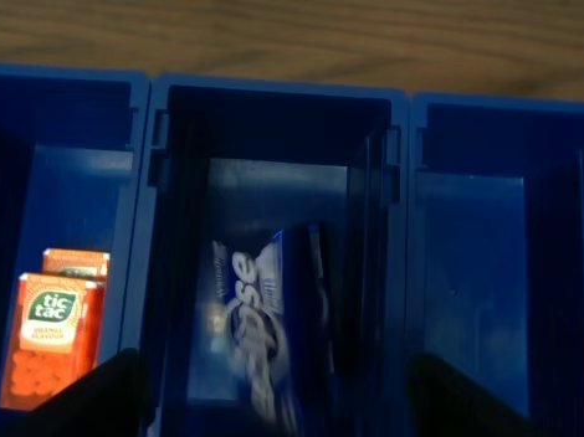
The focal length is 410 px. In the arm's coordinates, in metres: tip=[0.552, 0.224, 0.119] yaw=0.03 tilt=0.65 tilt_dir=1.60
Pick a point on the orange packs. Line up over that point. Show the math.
Orange packs: pixel (55, 334)
Spot straight below the gripper: (283, 324)
Offset right in the image ≈ -0.108 m
Offset up in the image ≈ -0.010 m
Image right, in the arm's axes = (cos(yaw), sin(yaw)) = (cos(0.03), sin(0.03)) = (1.000, 0.030)
Image up, in the arm's axes = (-sin(yaw), cos(yaw)) = (-0.030, 1.000)
Move = offset right × image right + offset up × image up = -0.108 × (1.000, 0.030) + (-0.010) × (-0.030, 1.000) = (-0.108, -0.013) m
New position = tip + move = (0.552, 0.224) + (-0.108, -0.013) = (0.444, 0.211) m
Distance to move = √((-0.108)² + (-0.013)²) = 0.109 m
Lined up to begin with (within 0.02 m)? 0.109 ≥ 0.02, so no
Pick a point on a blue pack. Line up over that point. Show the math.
Blue pack: pixel (265, 315)
Spot straight below the gripper: (283, 324)
Offset right in the image ≈ -0.008 m
Offset up in the image ≈ 0.002 m
Image right, in the arm's axes = (cos(yaw), sin(yaw)) = (cos(0.03), sin(0.03)) = (1.000, 0.030)
Image up, in the arm's axes = (-sin(yaw), cos(yaw)) = (-0.030, 1.000)
Move = offset right × image right + offset up × image up = -0.008 × (1.000, 0.030) + 0.002 × (-0.030, 1.000) = (-0.008, 0.002) m
New position = tip + move = (0.552, 0.224) + (-0.008, 0.002) = (0.544, 0.226) m
Distance to move = √((-0.008)² + 0.002²) = 0.008 m
Lined up to begin with (within 0.02 m)? 0.008 < 0.02, so yes
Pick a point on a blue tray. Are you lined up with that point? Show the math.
Blue tray: pixel (278, 91)
Spot straight below the gripper: (283, 324)
Offset right in the image ≈ -0.004 m
Offset up in the image ≈ 0.094 m
Image right, in the arm's axes = (cos(yaw), sin(yaw)) = (cos(0.03), sin(0.03)) = (1.000, 0.030)
Image up, in the arm's axes = (-sin(yaw), cos(yaw)) = (-0.030, 1.000)
Move = offset right × image right + offset up × image up = -0.004 × (1.000, 0.030) + 0.094 × (-0.030, 1.000) = (-0.007, 0.094) m
New position = tip + move = (0.552, 0.224) + (-0.007, 0.094) = (0.545, 0.318) m
Distance to move = √((-0.007)² + 0.094²) = 0.094 m
Lined up (within 0.02 m)? 0.094 ≥ 0.02, so no
